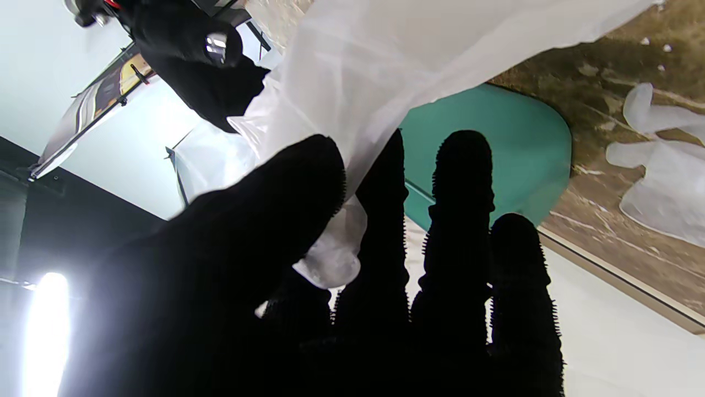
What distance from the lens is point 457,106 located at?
316 millimetres

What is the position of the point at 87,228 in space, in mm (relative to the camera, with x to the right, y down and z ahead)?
(-2379, 221, 2624)

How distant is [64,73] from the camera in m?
2.395

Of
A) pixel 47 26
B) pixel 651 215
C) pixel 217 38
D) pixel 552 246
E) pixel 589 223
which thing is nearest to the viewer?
pixel 217 38

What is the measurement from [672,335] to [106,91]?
7.669ft

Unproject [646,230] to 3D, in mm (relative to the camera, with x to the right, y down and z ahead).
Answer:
(310, 29, 317)

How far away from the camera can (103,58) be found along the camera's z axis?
240.4cm

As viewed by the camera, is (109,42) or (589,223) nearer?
(589,223)

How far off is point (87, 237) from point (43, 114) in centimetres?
112.0

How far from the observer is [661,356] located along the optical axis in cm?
41.4

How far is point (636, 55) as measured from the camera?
196 millimetres

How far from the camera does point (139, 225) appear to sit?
3.003 metres

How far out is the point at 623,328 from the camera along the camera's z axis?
0.453m

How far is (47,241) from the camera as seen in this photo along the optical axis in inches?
92.70

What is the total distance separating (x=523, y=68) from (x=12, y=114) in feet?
12.597

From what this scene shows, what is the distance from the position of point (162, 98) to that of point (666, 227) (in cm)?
307.1

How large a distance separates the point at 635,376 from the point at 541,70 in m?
0.455

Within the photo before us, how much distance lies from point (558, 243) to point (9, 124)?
397.4 centimetres

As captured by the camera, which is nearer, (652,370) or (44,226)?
(652,370)

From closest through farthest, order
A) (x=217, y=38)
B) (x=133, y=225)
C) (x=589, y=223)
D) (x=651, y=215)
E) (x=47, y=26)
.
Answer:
(x=217, y=38), (x=651, y=215), (x=589, y=223), (x=47, y=26), (x=133, y=225)

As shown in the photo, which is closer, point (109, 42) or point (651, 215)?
point (651, 215)

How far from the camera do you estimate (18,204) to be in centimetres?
235.2

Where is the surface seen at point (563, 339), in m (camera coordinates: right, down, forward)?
(0.331, 0.219, 0.478)
